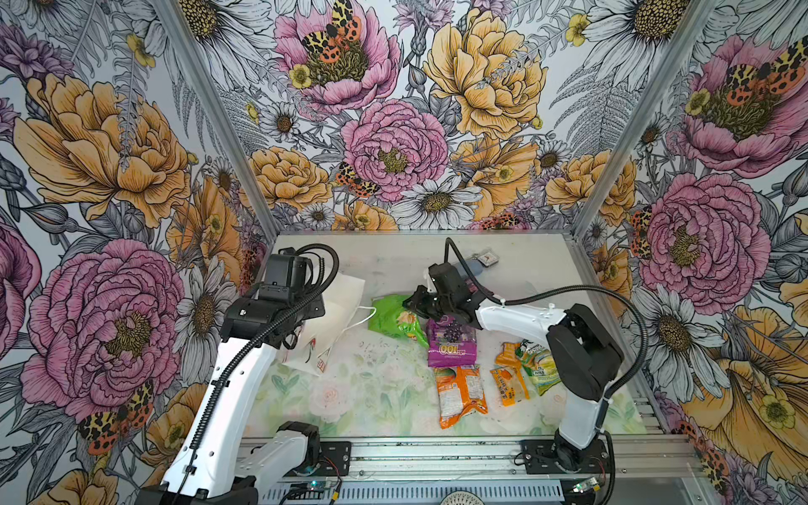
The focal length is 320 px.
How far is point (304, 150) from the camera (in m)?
1.00
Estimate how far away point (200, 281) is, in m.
0.84
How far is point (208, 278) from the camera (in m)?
0.87
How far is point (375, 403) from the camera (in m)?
0.83
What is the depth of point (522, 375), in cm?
88.4
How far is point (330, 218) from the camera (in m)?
1.22
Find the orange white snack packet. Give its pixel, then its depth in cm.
(461, 392), 81.5 cm
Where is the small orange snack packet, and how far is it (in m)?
(509, 379), 0.862 m
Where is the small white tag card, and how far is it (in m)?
(487, 259), 1.125 m
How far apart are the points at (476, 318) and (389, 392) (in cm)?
35.2
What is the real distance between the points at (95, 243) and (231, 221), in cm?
43.6
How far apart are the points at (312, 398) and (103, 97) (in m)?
0.77
